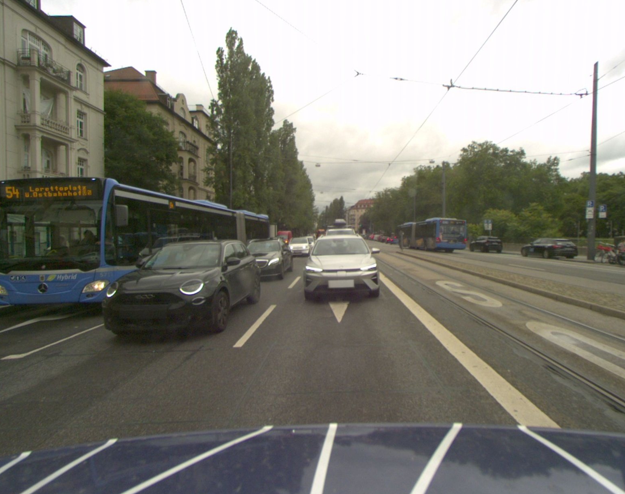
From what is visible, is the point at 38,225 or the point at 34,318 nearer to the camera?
the point at 38,225

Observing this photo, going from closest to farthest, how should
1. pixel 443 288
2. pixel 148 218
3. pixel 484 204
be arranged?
pixel 148 218 → pixel 443 288 → pixel 484 204

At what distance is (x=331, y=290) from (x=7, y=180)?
25494 mm

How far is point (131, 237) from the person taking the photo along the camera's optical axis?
8757mm

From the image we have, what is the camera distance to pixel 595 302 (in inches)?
291

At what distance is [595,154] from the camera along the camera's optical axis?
2081 centimetres

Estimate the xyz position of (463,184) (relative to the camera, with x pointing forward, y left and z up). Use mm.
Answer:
(64475, -27422, 11269)

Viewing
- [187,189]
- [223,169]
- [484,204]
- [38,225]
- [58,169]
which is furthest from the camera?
[484,204]

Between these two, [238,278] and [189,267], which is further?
[189,267]

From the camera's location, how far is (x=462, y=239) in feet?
93.3

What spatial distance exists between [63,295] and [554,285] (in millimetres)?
12808

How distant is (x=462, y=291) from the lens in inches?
385

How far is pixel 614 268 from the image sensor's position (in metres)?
17.4

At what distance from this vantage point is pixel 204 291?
578 cm

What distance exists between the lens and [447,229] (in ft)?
93.5

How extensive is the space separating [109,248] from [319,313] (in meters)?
4.89

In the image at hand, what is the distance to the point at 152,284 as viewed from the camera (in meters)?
5.59

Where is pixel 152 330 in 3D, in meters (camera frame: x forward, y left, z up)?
(5.47, 2.28, -1.20)

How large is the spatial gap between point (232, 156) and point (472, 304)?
129ft

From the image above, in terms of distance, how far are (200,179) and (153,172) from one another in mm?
20879

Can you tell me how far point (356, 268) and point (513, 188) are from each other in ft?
231

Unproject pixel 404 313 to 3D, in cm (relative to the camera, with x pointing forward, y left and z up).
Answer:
(731, -187, -134)

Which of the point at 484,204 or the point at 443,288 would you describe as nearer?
the point at 443,288
